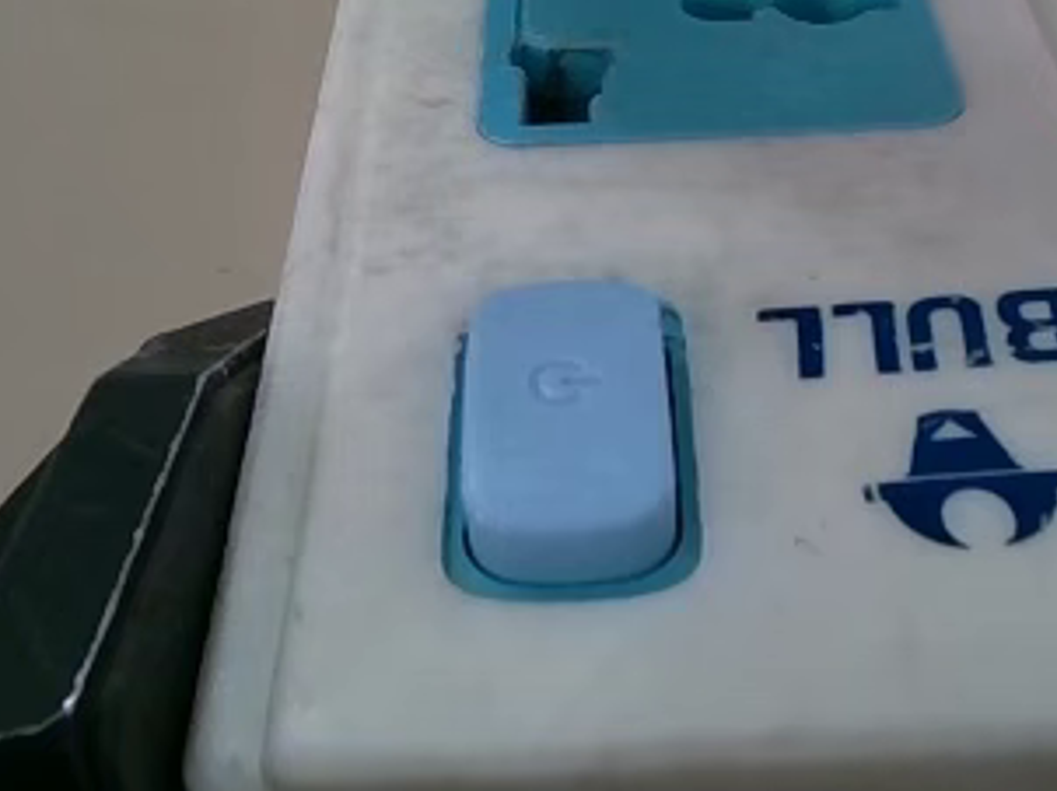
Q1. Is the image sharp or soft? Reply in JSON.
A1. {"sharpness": "soft"}

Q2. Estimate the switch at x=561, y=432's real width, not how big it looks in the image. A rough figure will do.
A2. 0.01 m.

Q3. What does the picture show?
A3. A close-up of a worn white power strip with a light blue power button, part of a teal socket panel and dark blue markings, with a dark object at the left edge.

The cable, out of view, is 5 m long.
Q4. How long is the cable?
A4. The cable is 5 m long.

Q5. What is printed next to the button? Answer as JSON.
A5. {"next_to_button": "dark blue lettering and a logo"}

